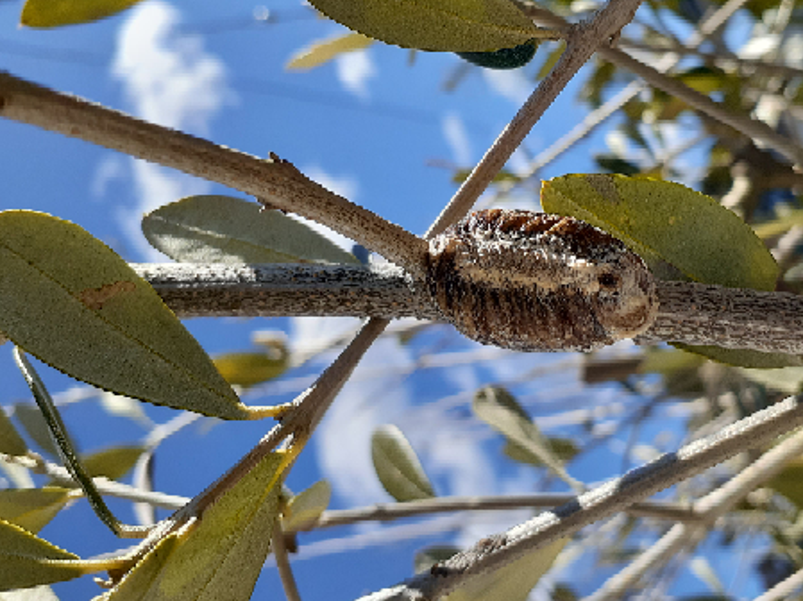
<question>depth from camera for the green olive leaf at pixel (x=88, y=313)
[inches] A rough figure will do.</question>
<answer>8</answer>
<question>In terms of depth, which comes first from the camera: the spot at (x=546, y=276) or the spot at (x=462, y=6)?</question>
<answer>spot at (x=546, y=276)</answer>
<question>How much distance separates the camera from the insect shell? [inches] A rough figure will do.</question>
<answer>8</answer>
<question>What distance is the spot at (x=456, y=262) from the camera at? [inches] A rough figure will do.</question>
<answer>8</answer>
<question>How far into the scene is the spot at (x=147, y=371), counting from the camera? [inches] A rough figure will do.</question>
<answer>8</answer>
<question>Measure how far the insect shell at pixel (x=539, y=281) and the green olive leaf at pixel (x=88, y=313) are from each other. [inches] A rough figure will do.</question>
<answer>2</answer>
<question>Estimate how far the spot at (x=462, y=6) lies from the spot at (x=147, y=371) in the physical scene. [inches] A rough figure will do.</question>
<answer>3</answer>
